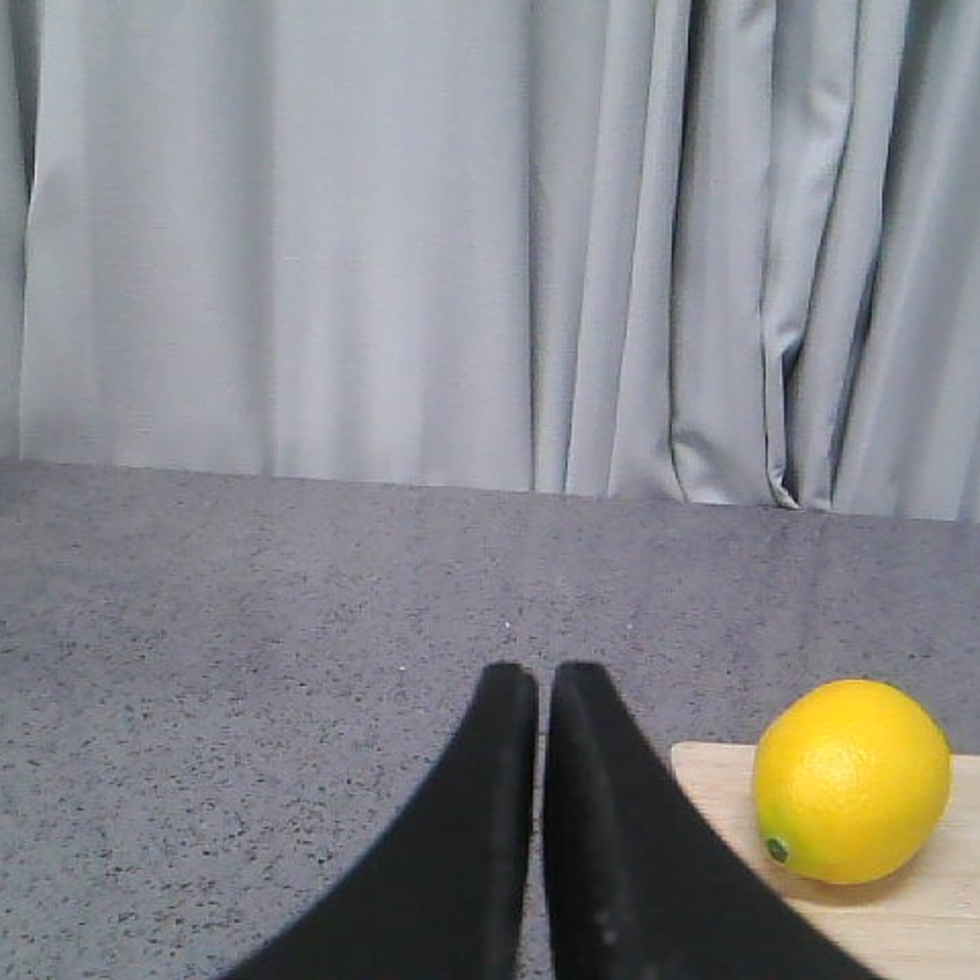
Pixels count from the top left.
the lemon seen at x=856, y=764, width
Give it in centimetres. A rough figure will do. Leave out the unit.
7
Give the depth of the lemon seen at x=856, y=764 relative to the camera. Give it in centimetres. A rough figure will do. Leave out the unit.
37
